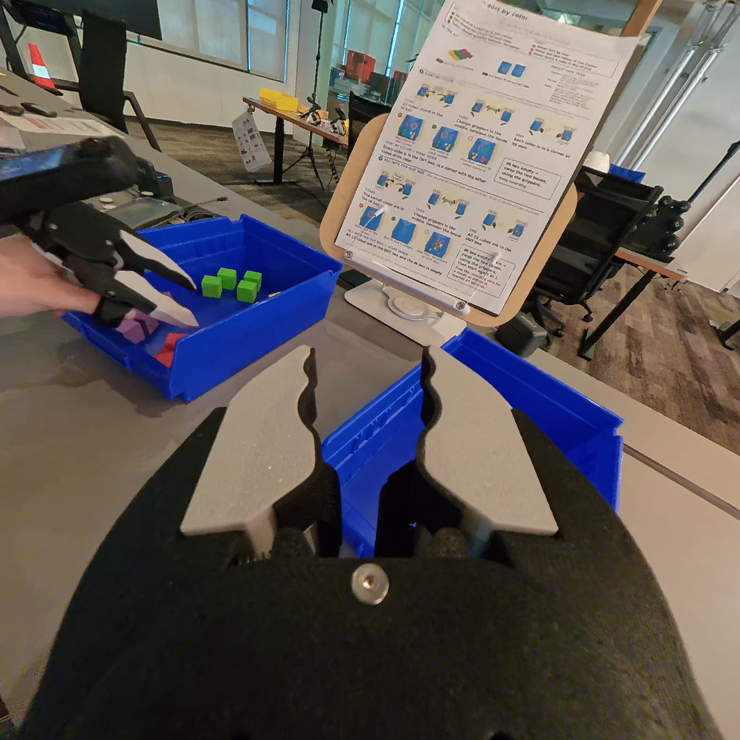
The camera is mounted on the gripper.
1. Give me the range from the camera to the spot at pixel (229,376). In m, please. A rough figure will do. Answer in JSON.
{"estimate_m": 0.39}
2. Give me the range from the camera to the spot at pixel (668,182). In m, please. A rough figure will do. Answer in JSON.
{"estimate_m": 4.62}
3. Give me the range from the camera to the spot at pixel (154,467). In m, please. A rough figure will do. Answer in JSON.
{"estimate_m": 0.30}
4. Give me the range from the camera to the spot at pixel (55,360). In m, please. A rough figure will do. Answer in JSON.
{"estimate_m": 0.35}
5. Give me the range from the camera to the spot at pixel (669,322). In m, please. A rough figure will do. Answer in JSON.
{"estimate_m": 3.24}
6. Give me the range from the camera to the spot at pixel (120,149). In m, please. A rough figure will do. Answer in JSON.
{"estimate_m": 0.24}
